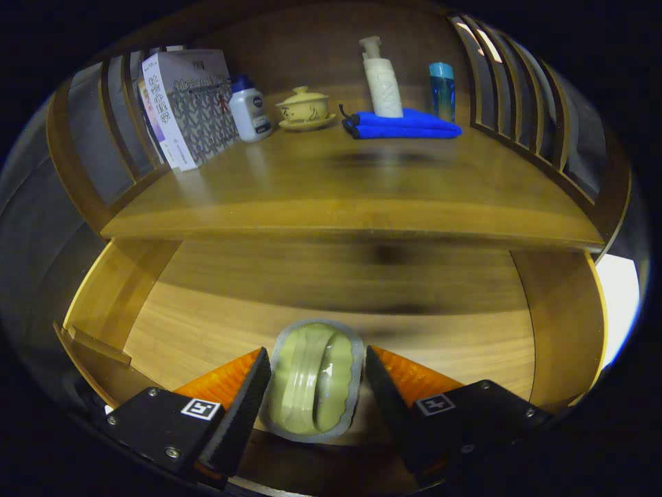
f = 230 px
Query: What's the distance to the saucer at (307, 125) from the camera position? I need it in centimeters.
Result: Around 27.1 cm.
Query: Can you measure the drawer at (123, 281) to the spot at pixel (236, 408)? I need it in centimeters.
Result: Around 26.9 cm.
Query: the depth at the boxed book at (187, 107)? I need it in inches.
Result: Around 7.5 in.
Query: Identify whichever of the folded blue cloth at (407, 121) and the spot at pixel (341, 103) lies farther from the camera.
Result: The spot at pixel (341, 103).
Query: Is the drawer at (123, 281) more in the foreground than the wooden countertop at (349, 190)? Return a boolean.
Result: False
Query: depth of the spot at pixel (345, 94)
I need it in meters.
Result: Around 0.311 m.
